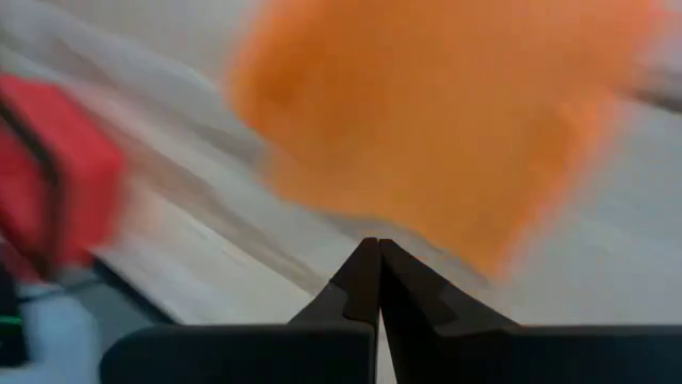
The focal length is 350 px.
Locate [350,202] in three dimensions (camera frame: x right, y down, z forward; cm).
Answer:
(0.2, 0.4, 15.9)

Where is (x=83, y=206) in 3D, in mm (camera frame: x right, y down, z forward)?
(-170, 8, 222)

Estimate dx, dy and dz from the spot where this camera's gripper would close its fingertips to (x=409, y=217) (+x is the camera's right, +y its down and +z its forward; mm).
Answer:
(16, -9, 37)

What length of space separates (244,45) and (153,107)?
3.33 inches

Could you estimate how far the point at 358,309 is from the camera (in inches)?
2.50

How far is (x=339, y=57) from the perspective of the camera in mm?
143

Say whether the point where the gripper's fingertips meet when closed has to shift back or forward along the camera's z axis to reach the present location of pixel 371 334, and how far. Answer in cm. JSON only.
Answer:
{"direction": "back", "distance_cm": 7.0}

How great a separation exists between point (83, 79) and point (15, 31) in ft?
0.30

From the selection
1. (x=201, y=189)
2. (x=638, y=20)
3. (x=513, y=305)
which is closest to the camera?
(x=638, y=20)

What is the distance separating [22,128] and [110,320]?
214 millimetres

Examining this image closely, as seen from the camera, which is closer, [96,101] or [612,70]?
[612,70]

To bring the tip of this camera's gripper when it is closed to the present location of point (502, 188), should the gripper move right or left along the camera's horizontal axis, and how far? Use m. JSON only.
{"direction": "right", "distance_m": 0.046}

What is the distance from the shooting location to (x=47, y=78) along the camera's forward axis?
0.27 meters

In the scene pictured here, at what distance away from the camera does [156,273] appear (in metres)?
0.26

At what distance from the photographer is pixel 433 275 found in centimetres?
7.9

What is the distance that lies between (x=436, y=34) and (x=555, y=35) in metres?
0.04

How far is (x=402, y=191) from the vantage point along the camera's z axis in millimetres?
145

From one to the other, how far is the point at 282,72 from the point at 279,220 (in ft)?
0.24

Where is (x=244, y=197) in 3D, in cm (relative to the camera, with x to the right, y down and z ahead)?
(-5.7, 0.2, 19.2)

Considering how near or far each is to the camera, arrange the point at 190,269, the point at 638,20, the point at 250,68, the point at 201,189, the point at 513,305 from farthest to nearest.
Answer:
the point at 190,269
the point at 201,189
the point at 250,68
the point at 513,305
the point at 638,20

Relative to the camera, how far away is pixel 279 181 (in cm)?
17.7

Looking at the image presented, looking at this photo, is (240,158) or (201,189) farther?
(201,189)

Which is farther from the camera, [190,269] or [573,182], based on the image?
[190,269]

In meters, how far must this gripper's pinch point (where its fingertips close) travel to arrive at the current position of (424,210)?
0.04

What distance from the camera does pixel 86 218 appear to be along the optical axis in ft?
0.76

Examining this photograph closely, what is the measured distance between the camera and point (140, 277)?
10.79 inches

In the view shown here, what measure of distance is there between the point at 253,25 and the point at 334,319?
0.482 feet
